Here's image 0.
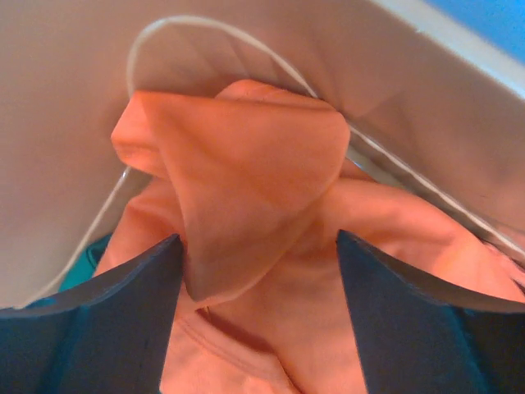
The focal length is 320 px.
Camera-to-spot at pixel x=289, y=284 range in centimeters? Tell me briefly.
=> Close to 16.5 centimetres.
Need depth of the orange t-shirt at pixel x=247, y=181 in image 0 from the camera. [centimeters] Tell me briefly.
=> Close to 13.7 centimetres.
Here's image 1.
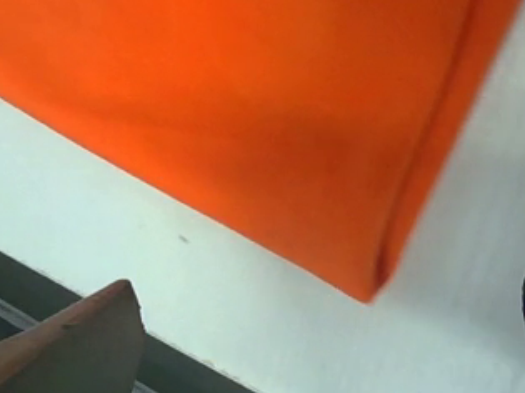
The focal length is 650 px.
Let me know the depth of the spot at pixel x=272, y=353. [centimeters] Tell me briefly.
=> 20.7 centimetres.
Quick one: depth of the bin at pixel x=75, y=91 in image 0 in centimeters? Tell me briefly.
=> Around 13.4 centimetres.
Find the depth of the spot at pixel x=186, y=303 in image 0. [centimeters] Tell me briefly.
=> I'd say 13.7 centimetres.
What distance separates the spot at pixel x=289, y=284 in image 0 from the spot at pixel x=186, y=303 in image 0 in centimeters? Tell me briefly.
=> Best guess: 5.4 centimetres.
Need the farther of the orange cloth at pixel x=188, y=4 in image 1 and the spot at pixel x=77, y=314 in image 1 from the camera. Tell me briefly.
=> I think the orange cloth at pixel x=188, y=4 in image 1.
